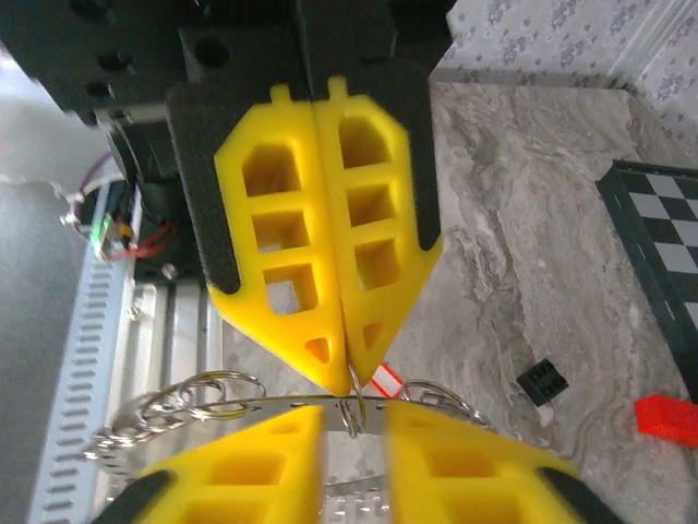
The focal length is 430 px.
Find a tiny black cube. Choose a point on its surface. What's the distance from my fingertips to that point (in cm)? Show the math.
Where the fingertips would meet: at (355, 424), depth ~ 9.3 cm
Tiny black cube: at (542, 380), depth ~ 39.5 cm
Ahead = object depth - fingertip depth = 39.5 - 9.3 = 30.2 cm
Right of the fingertips ~ 17.8 cm
Down from the fingertips ~ 7.4 cm
Straight-line distance = sqrt(ahead**2 + right**2 + down**2) = sqrt(30.2**2 + 17.8**2 + 7.4**2) = 35.8 cm
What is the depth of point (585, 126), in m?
0.68
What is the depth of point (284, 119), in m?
0.08
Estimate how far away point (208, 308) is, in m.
0.41
